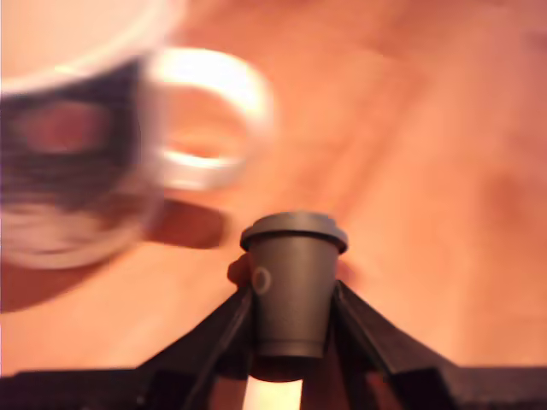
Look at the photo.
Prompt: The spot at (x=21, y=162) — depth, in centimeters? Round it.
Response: Approximately 8 cm.

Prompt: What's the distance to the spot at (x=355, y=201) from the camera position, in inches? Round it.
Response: Approximately 7 in.

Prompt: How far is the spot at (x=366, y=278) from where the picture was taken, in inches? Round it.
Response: Approximately 6 in.

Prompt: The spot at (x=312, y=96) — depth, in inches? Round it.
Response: Approximately 8 in.

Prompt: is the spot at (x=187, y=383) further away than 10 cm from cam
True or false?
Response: False.

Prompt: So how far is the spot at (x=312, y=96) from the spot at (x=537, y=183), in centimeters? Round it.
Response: Approximately 12 cm.

